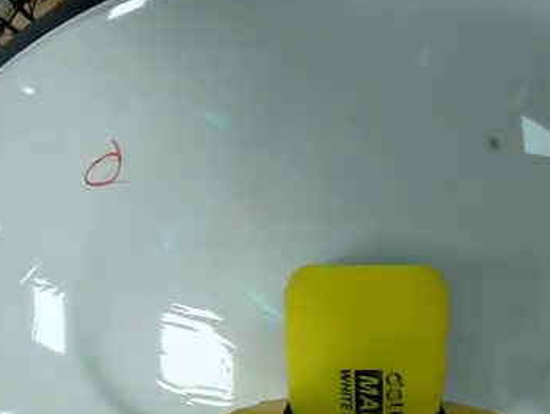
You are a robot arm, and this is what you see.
Please tell me the depth of the surface at (421,337) as seen from the camera. Answer in a sentence.
The surface at (421,337) lies at roughly 8.0 centimetres from the camera.
Say the depth of the eraser located at (368,350). Answer in a sentence.
From where the picture was taken, the eraser located at (368,350) is about 8.3 centimetres away.
Need to know the nearer one: the surface at (503,96) or the surface at (447,310). Answer in a sentence.
From the camera's viewpoint, the closer of the surface at (503,96) and the surface at (447,310) is the surface at (447,310).
I need to know if the surface at (381,320) is closer than 10 centimetres to the camera.
Yes
What distance is the surface at (151,292) from the camera at? Answer in a sentence.
The surface at (151,292) sits 14.2 centimetres from the camera.
